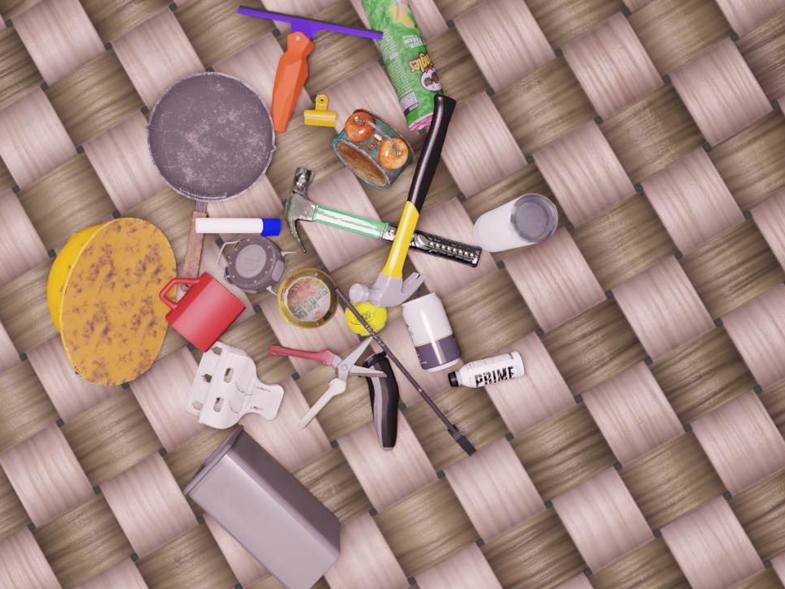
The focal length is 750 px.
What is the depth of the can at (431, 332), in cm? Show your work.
Edges: (418, 297), (444, 369)
True span across the view ≈ 11.9 cm
Span in the image = √((444 - 418)² + (369 - 297)²) = 77 px
Distance = focal length · true span / span in the image = 750 · 11.9 / 77 = 115.9 cm
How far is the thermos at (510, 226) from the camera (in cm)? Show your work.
Edges: (477, 243), (555, 206)
True span across the view ≈ 12.7 cm
Span in the image = √((555 - 477)² + (243 - 206)²) = 86 px
Distance = focal length · true span / span in the image = 750 · 12.7 / 86 = 110.8 cm
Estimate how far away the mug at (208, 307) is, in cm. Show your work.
Edges: (168, 282), (225, 331)
True span across the view ≈ 11.8 cm
Span in the image = √((225 - 168)² + (331 - 282)²) = 75 px
Distance = focal length · true span / span in the image = 750 · 11.8 / 75 = 118.0 cm
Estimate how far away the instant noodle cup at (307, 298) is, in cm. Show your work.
Edges: (277, 299), (338, 299)
True span across the view ≈ 9.4 cm
Span in the image = 338 - 277 = 61 px
Distance = focal length · true span / span in the image = 750 · 9.4 / 61 = 115.6 cm
